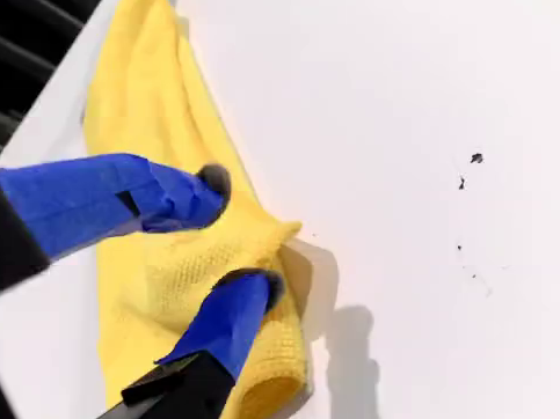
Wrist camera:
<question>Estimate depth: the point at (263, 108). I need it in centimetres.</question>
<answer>26.8 cm, roughly.</answer>
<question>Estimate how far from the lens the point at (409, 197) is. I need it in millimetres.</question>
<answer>Approximately 172 mm.</answer>
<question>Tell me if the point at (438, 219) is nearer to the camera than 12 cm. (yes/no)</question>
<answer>No</answer>
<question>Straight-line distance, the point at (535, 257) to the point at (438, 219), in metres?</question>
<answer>Estimated: 0.033 m.</answer>
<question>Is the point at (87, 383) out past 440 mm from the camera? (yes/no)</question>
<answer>No</answer>
